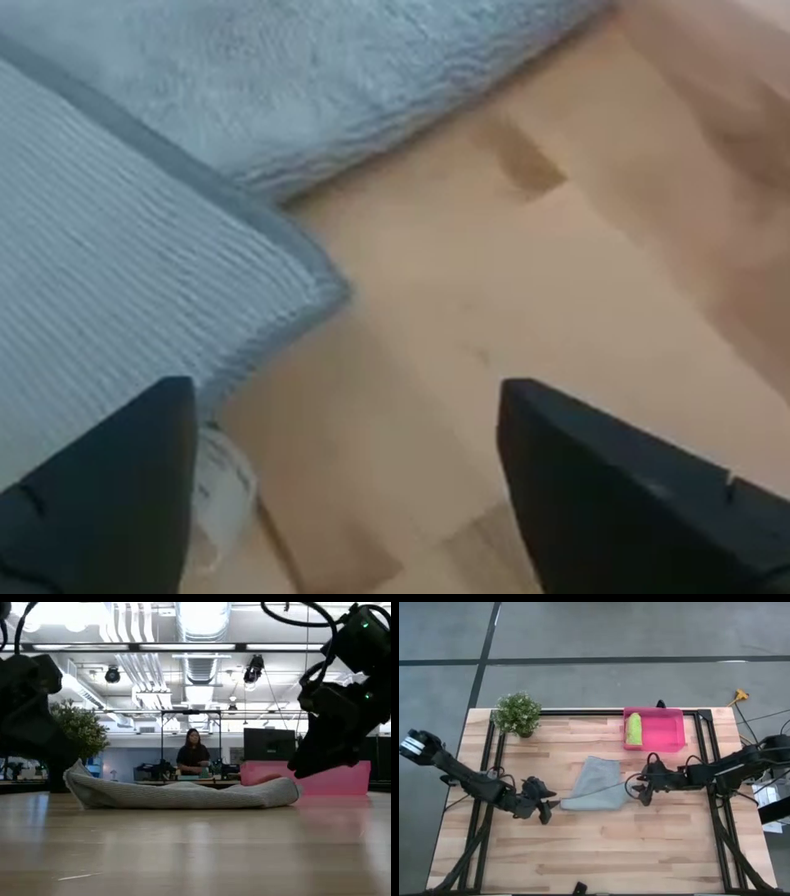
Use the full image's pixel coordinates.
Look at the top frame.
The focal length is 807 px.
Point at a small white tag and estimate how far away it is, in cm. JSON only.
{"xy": [218, 496], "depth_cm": 14.4}
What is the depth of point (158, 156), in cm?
16.5
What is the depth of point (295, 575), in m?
0.14
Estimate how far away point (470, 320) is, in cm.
15.3
